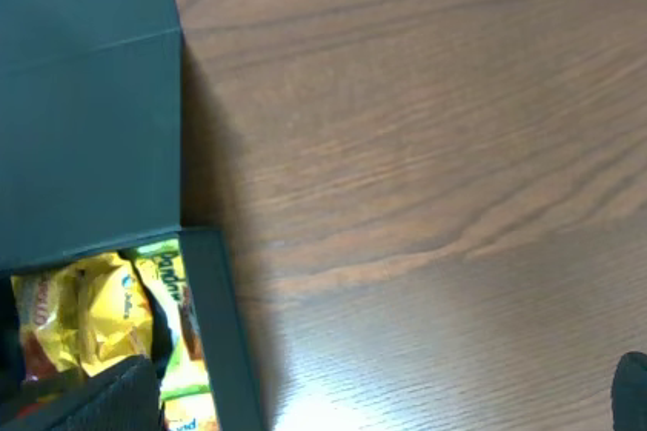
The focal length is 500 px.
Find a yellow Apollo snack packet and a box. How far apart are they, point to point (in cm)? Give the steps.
Yellow Apollo snack packet: pixel (114, 305), depth ≈ 36.6 cm
Box: pixel (49, 187), depth ≈ 34.9 cm
Difference across the image ≈ 9.4 cm
Depth difference = 36.6 − 34.9 = 1.7 cm
Straight-line distance = √(difference across the image² + depth difference²) = √(9.4² + 1.7²) = 9.6 cm
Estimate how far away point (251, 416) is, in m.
0.376
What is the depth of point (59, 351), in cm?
37.0
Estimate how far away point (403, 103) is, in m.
0.404
